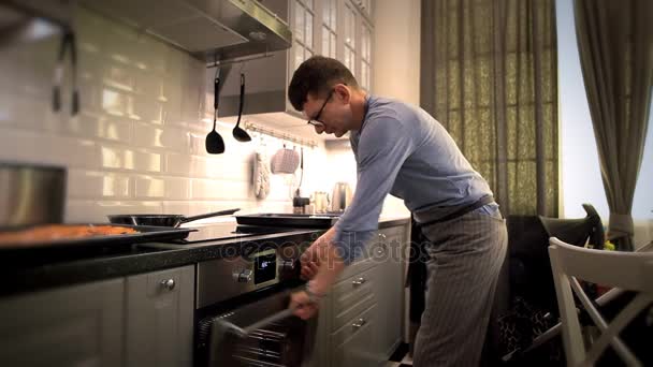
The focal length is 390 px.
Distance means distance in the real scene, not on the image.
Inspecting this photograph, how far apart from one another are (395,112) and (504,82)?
6.23 ft

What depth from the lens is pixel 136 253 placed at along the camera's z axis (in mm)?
771

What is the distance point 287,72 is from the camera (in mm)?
1753

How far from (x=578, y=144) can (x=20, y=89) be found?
9.32ft

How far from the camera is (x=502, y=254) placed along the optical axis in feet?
4.24

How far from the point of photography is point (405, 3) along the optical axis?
301 centimetres

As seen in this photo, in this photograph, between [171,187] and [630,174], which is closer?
[171,187]

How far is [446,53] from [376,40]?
593mm

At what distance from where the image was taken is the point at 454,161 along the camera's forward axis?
1.23 m

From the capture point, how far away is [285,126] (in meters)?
2.19

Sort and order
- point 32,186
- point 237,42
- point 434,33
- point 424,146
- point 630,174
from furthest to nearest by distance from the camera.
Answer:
point 434,33 → point 630,174 → point 237,42 → point 424,146 → point 32,186

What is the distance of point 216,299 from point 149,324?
0.19m

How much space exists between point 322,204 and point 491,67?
1488mm

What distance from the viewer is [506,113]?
8.57 feet

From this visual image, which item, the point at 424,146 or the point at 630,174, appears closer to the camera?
the point at 424,146

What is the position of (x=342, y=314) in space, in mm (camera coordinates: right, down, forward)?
(66, 555, 1641)

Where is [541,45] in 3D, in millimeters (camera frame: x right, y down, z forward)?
(1396, -894, 2520)

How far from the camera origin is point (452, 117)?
8.97 feet

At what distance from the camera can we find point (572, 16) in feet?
8.17

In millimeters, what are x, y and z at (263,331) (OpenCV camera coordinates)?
(-178, 417, 1099)

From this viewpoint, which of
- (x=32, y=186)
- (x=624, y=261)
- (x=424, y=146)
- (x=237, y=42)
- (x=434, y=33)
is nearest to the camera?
(x=32, y=186)

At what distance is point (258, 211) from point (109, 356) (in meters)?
1.35
